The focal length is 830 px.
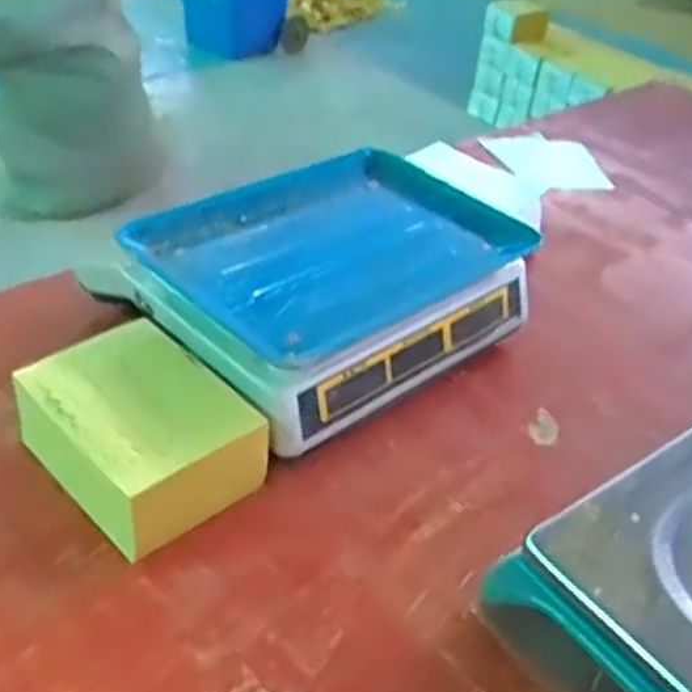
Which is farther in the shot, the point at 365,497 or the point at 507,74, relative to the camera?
the point at 507,74

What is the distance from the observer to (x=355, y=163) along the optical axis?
2.758 ft

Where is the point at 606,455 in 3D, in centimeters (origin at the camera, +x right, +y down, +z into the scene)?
(23.7, 10.0, 75.0)

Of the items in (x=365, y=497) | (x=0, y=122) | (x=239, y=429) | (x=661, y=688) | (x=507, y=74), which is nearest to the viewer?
(x=661, y=688)

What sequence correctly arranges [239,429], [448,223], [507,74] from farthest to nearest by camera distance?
1. [507,74]
2. [448,223]
3. [239,429]

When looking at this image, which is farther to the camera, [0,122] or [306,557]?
[0,122]

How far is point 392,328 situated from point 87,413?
25.2cm

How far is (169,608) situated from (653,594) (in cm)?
30.7

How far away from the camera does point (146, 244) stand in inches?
27.42

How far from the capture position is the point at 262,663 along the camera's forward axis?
52.8 cm

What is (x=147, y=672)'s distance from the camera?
51.8 centimetres

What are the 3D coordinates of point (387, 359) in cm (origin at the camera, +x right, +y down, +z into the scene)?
(3.4, 1.1, 67.9)

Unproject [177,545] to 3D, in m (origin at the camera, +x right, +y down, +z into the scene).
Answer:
(-0.120, 0.142, 0.591)

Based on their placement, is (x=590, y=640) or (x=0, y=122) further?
(x=0, y=122)

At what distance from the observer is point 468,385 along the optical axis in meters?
0.765

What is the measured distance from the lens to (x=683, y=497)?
0.526m

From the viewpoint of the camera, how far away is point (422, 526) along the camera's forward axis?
2.045 ft

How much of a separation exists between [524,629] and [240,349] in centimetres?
28.4

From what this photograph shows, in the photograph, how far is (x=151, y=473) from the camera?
1.819 feet

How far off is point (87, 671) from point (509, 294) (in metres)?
0.479

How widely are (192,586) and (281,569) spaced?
2.46 inches

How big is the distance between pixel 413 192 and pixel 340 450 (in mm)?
290

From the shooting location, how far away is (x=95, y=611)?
546mm
